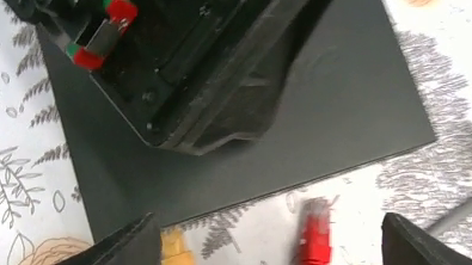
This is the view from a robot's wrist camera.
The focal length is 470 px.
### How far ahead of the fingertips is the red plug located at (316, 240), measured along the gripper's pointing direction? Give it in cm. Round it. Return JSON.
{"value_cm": 3}

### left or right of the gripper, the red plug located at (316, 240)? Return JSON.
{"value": "right"}

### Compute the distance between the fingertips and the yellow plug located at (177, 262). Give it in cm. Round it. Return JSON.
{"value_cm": 6}

